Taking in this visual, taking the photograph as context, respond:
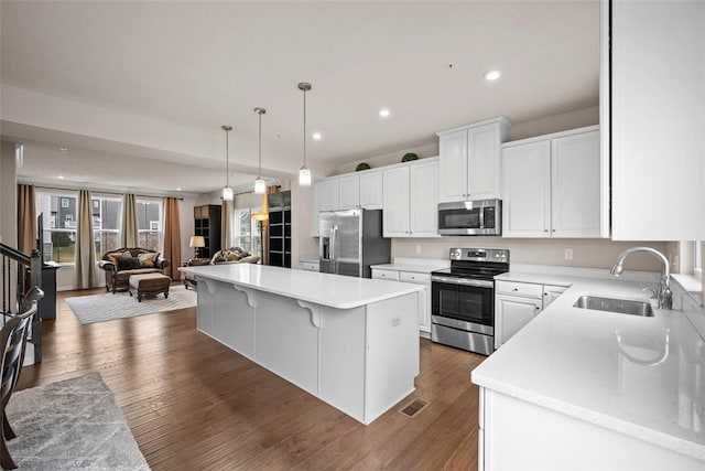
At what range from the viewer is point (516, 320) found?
3217 mm

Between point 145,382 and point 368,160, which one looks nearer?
point 145,382

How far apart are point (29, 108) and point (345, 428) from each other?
3.82 m

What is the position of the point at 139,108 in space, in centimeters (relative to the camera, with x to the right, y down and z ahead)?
(-218, -130, 331)

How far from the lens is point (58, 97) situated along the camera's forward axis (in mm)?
3029

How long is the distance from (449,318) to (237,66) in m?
3.26

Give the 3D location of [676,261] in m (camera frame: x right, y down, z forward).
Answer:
(2.39, 0.20, 2.38)

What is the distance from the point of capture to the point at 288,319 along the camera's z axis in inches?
110

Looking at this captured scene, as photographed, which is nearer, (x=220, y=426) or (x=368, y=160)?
(x=220, y=426)

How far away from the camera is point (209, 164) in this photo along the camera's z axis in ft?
14.5

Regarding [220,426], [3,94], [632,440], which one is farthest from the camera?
[3,94]

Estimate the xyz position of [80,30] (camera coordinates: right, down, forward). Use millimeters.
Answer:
(-1752, -1322, 2084)

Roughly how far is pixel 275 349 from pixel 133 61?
2.59 meters

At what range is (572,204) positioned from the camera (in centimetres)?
314

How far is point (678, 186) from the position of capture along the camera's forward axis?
861 mm

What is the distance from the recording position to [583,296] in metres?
2.31

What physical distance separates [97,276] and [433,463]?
9548 mm

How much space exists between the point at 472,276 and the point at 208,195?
29.5 feet

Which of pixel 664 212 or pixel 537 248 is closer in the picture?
pixel 664 212

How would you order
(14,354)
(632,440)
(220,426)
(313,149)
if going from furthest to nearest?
(313,149) → (220,426) → (14,354) → (632,440)

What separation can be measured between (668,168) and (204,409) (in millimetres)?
2887

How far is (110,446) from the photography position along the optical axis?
199 centimetres

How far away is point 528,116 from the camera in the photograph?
351cm
